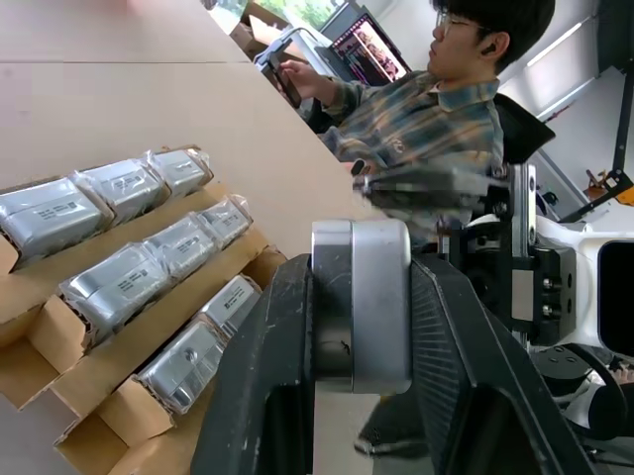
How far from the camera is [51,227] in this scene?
17.8cm

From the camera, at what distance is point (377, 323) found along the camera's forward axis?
86 mm

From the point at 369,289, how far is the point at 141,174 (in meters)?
0.196

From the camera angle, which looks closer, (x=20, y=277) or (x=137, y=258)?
(x=20, y=277)

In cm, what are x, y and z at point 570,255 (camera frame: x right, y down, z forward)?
(9.7, 0.6, 14.8)

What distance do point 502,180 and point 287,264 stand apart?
4.22 inches

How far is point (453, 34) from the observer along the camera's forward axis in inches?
32.96

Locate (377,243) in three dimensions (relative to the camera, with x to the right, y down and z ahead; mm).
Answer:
(14, 1, 91)

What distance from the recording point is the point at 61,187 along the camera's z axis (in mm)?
193

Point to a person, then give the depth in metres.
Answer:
[436, 110], 0.911 metres

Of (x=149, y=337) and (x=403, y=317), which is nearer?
(x=403, y=317)

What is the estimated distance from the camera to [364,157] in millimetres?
935

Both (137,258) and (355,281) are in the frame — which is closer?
(355,281)

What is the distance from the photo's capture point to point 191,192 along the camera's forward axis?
0.276m

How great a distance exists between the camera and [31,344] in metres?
0.178

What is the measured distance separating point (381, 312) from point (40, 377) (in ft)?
0.559

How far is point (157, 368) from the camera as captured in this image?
167 millimetres

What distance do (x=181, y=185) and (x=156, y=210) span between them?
2.5 cm
